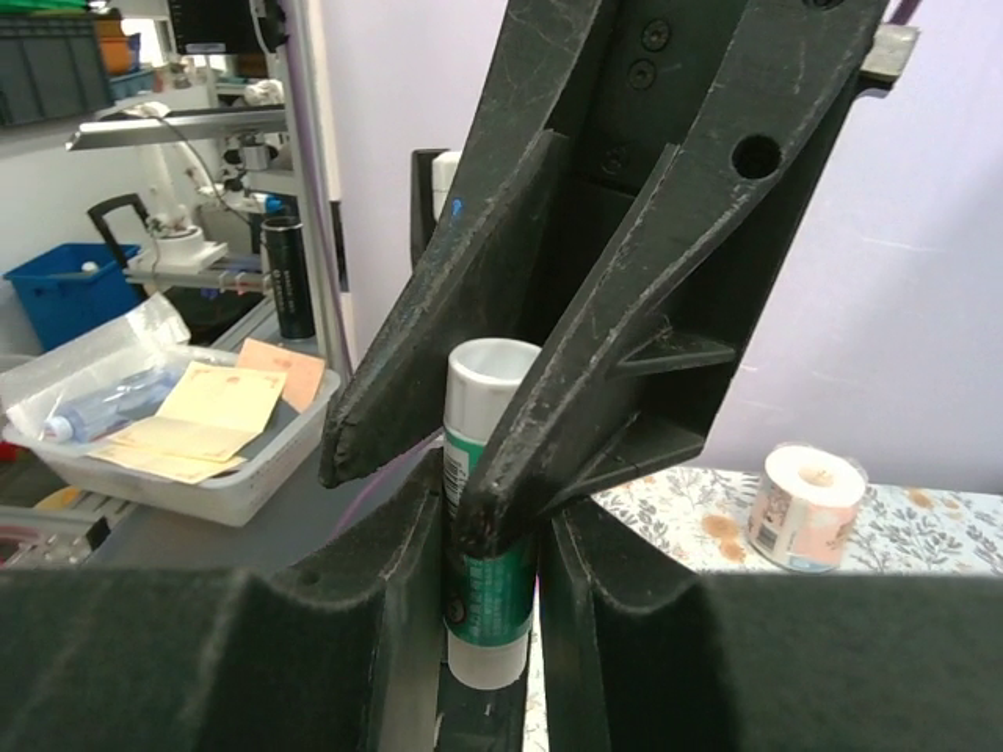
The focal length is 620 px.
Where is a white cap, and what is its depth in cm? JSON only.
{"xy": [489, 368], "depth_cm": 10.2}
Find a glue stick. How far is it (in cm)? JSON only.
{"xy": [489, 591], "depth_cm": 11.1}
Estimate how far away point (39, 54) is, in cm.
201.3
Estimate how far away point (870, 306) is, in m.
0.781
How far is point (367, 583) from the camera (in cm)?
7.2
